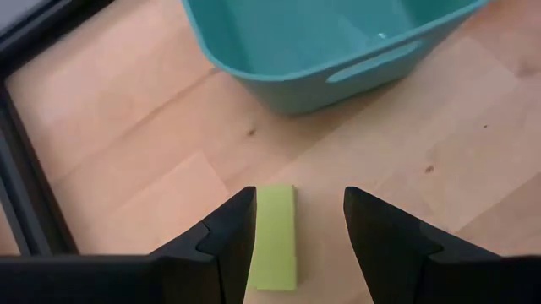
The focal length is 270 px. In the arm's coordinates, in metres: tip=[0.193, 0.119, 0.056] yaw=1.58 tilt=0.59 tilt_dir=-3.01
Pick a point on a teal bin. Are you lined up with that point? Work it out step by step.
Teal bin: at (308, 51)
Going straight down, the gripper lands at: (297, 209)
Error right in the picture ≈ 0.010 m
Error up in the picture ≈ 0.110 m
Picture right, in the arm's axes = (cos(yaw), sin(yaw)) = (cos(1.58), sin(1.58)) = (-0.009, 1.000)
Picture up, in the arm's axes = (-sin(yaw), cos(yaw)) = (-1.000, -0.009)
Move = error right × picture right + error up × picture up = 0.010 × (-0.009, 1.000) + 0.110 × (-1.000, -0.009) = (-0.110, 0.009) m
Target = tip + move = (0.193, 0.119) + (-0.110, 0.009) = (0.083, 0.128) m
Distance to move = √((-0.110)² + 0.009²) = 0.110 m
Lined up (within 0.02 m)? 0.110 ≥ 0.02, so no
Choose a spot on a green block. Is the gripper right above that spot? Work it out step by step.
Green block: at (273, 269)
Going straight down, the gripper lands at: (297, 209)
Error right in the picture ≈ -0.015 m
Error up in the picture ≈ -0.036 m
Picture right, in the arm's axes = (cos(yaw), sin(yaw)) = (cos(1.58), sin(1.58)) = (-0.009, 1.000)
Picture up, in the arm's axes = (-sin(yaw), cos(yaw)) = (-1.000, -0.009)
Move = error right × picture right + error up × picture up = -0.015 × (-0.009, 1.000) + (-0.036) × (-1.000, -0.009) = (0.036, -0.015) m
Target = tip + move = (0.193, 0.119) + (0.036, -0.015) = (0.229, 0.104) m
Distance to move = √(0.036² + (-0.015)²) = 0.039 m
Lined up (within 0.02 m)? 0.039 ≥ 0.02, so no
